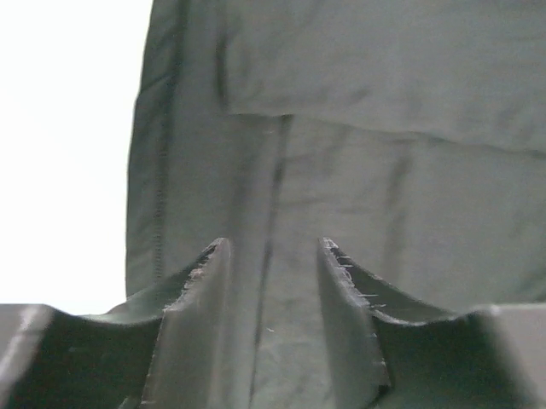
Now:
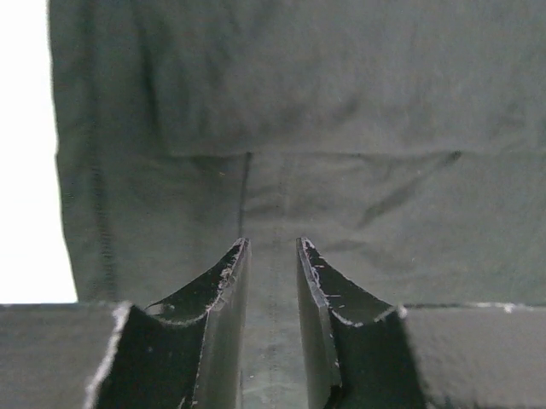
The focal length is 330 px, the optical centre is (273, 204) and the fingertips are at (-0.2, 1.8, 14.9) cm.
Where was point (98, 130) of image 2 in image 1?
[175, 83]
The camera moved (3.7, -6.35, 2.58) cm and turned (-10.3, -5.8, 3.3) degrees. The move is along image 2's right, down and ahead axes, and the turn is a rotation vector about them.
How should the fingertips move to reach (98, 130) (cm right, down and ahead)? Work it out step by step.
Match in image 1: (175, 83)
Lens distortion: small
Without the rotation = (175, 83) rotated by (10.3, 5.8, -3.3) degrees = (195, 20)
Shift in y = 20 - 130 = -110 px
Pixels from centre = 20 - 204 = -184 px
Depth = (focal length * move down - pixels from centre * move ahead) / shift = (330 * (-6.35) - (-184) * 2.58) / (-110) = (-2095.5 - (-474.72)) / (-110) = -1620.78 / (-110) = 14.7 cm
Right of the camera = (x - centre x) * depth / focal length = (98 - 273) * 14.7 / 330 = -7.8 cm
Down from the camera = (y - centre y) * depth / focal length = (130 - 204) * 14.7 / 330 = -3.3 cm
Offset = (right, down, depth) - fingertips = (-7.8, -3.3, 14.7) - (-0.2, 1.8, 14.9) = (-7.6, -5.1, -0.2) cm
Would closing now pinch that exact spot? no
